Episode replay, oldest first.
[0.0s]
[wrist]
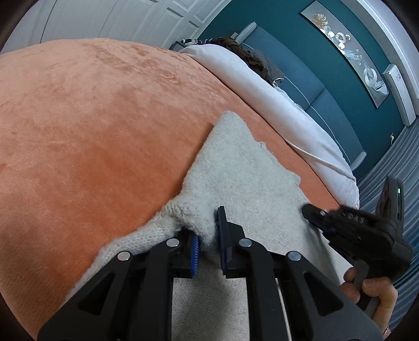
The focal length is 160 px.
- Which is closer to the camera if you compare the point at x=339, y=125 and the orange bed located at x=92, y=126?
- the orange bed located at x=92, y=126
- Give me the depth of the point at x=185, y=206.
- around 9.6 cm
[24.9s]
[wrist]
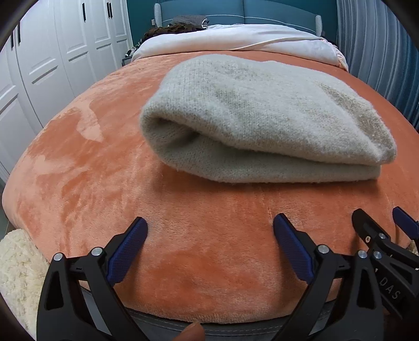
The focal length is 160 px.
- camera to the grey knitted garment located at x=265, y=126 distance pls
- around 9.9 cm
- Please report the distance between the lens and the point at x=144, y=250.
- around 9.5 cm
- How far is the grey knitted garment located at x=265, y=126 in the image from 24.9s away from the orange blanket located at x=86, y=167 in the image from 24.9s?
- around 18.9 cm
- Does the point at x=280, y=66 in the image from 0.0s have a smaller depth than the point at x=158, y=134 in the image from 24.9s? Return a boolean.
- false
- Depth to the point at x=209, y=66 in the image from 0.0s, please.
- around 59.5 cm
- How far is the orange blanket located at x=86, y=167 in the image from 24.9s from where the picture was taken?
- around 14.9 cm
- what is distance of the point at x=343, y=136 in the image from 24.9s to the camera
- around 9.6 cm
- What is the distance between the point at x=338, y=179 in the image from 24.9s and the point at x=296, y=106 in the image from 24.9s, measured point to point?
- around 7.5 cm
